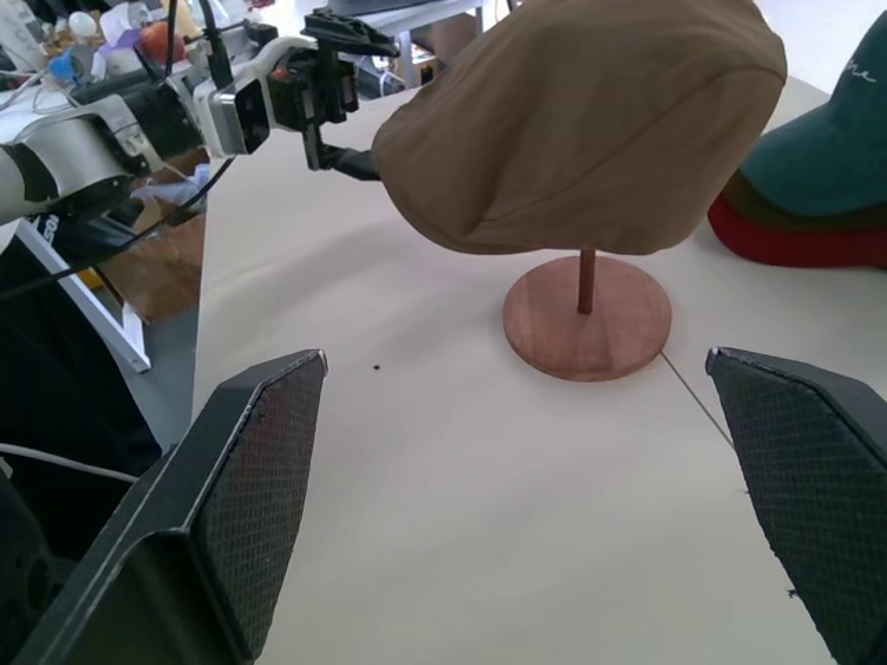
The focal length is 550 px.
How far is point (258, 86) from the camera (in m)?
0.380
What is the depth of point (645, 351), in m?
0.427
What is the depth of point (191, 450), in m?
0.065
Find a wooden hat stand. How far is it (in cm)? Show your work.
Position in the image: (586, 317)
Edges: (503, 315), (670, 315)
Size in pixels = 670 − 503 = 167 px
True size ≈ 13.6 cm
Distance from the camera = focal length × true size / size in pixels = 550 × 13.6 / 167 = 44.8 cm
